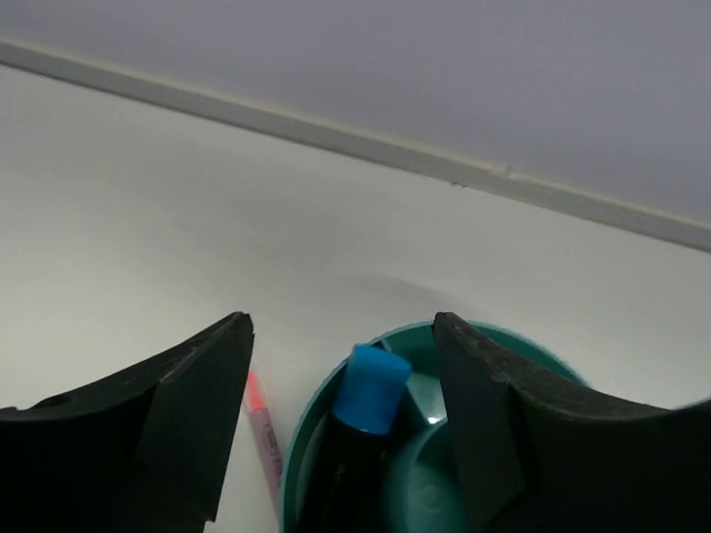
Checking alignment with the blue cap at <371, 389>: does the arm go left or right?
Horizontally, the blue cap at <371, 389> is offset from the gripper to the right.
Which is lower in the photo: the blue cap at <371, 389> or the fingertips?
The blue cap at <371, 389> is lower in the photo.
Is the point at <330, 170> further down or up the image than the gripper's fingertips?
The point at <330, 170> is further up in the image.
